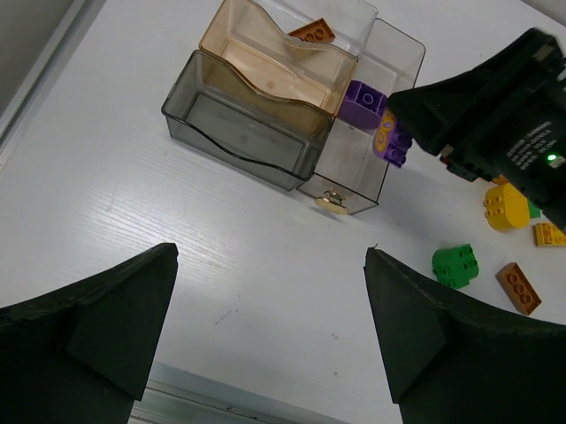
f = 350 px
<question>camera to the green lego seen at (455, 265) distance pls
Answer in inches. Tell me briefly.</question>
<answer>Its depth is about 16.5 in.</answer>
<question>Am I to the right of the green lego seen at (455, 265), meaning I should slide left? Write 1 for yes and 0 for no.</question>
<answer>0</answer>
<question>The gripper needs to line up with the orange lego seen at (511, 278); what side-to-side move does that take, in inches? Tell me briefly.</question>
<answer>Probably 12.3 in to the right.</answer>
